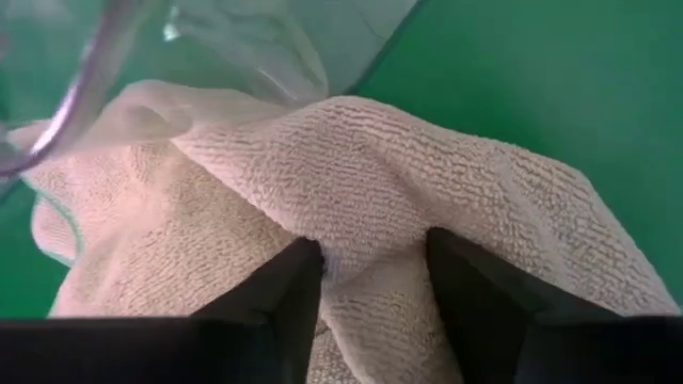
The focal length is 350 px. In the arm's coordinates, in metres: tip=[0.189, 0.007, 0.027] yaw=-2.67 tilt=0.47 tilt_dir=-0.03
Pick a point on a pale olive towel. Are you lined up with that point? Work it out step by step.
Pale olive towel: at (428, 182)
Where the gripper would land: (375, 252)
Offset right in the image ≈ 0.015 m
Offset up in the image ≈ 0.023 m
Image right, in the arm's axes = (cos(yaw), sin(yaw)) = (cos(-2.67), sin(-2.67)) = (-0.891, -0.454)
Image up, in the arm's axes = (-sin(yaw), cos(yaw)) = (0.454, -0.891)
Move = offset right × image right + offset up × image up = 0.015 × (-0.891, -0.454) + 0.023 × (0.454, -0.891) = (-0.003, -0.027) m
Goal = tip + move = (0.189, 0.007) + (-0.003, -0.027) = (0.186, -0.020) m
Length of the move = √((-0.003)² + (-0.027)²) = 0.027 m
Lined up (within 0.02 m)? 0.027 ≥ 0.02, so no
